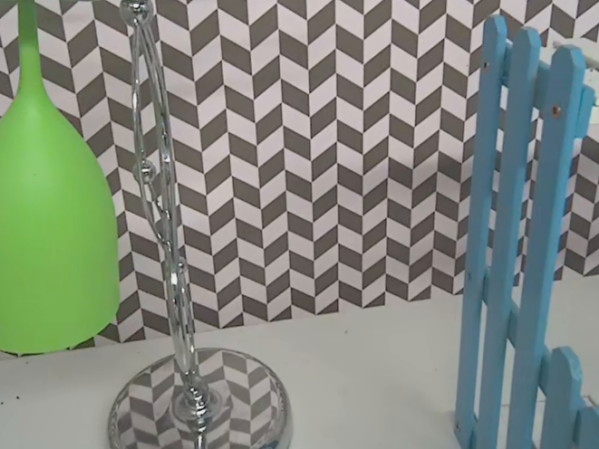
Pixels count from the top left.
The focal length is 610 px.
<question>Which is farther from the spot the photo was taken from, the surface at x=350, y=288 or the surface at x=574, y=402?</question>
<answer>surface at x=350, y=288</answer>
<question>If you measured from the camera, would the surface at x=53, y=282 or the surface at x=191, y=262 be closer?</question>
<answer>surface at x=53, y=282</answer>
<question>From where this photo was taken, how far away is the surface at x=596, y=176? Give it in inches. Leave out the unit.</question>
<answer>24.8</answer>
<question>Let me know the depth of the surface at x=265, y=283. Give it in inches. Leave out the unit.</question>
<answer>23.8</answer>
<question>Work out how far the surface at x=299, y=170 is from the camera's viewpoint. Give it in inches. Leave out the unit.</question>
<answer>22.1</answer>
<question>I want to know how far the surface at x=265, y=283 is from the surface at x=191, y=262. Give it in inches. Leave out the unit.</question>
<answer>3.0</answer>
